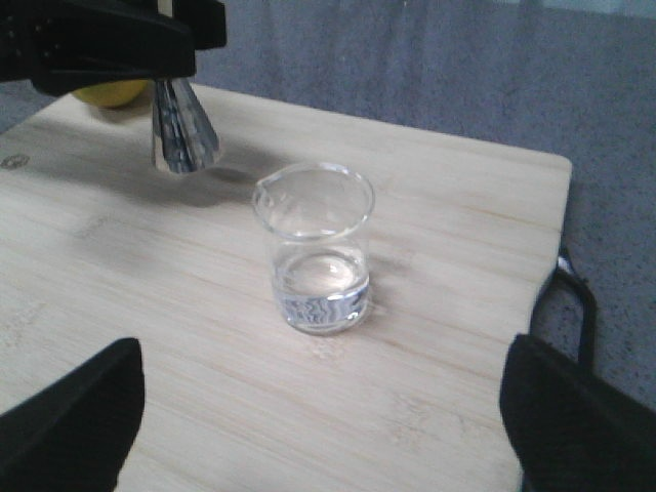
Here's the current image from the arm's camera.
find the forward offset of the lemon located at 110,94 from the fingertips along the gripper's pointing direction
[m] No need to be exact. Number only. 0.28
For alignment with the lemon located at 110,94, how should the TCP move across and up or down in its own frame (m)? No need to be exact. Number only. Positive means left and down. [+0.16, -0.04]
